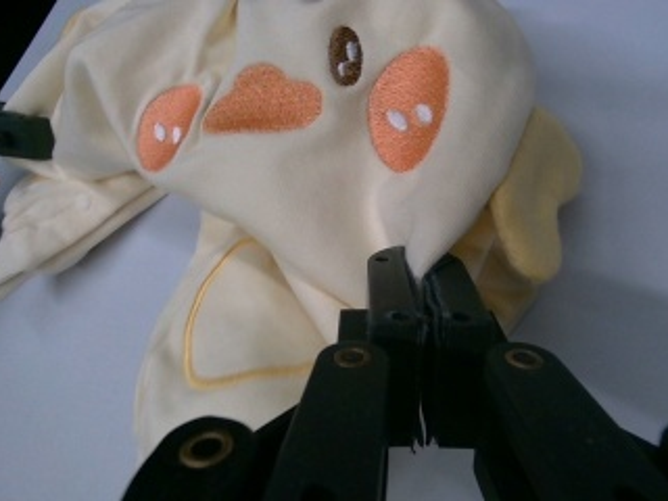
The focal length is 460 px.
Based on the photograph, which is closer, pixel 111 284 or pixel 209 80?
pixel 209 80

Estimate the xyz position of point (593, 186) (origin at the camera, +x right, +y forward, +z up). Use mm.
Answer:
(77, 128, 19)

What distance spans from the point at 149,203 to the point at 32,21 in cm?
43.8

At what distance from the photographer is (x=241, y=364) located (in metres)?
0.13

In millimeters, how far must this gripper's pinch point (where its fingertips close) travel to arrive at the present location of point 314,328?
36

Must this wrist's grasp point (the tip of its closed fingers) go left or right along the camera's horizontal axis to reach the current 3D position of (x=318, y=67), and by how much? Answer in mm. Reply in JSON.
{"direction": "left", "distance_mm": 20}

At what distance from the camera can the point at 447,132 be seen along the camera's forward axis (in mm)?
93

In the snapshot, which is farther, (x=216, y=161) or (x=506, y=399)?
(x=216, y=161)

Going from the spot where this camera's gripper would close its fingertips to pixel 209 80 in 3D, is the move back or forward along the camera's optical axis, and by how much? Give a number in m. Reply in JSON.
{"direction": "forward", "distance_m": 0.048}

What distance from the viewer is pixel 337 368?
0.224ft

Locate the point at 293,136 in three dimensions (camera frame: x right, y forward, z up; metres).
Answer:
(-0.011, 0.122, 0.030)

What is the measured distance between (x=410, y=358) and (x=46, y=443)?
23.1 centimetres

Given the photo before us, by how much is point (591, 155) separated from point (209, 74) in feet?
0.42

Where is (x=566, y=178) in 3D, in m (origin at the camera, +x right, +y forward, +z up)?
(0.056, 0.106, 0.017)

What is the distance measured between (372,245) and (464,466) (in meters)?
0.07

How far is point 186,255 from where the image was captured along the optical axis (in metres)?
0.22

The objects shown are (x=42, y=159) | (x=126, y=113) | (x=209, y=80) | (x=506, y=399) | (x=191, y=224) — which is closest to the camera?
(x=506, y=399)

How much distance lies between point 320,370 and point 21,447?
0.813ft

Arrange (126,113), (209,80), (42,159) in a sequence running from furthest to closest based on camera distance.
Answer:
(42,159)
(126,113)
(209,80)

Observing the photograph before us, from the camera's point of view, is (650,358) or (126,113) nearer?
(650,358)

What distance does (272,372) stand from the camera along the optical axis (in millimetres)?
127

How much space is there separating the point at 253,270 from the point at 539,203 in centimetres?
9.1

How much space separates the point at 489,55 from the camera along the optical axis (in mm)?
92

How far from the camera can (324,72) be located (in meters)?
0.12

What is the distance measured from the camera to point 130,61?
17.7 centimetres

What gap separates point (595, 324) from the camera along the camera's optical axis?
0.12 metres

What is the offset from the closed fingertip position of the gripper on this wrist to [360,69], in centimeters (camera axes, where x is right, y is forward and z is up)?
(-1.0, 0.1, 5.2)
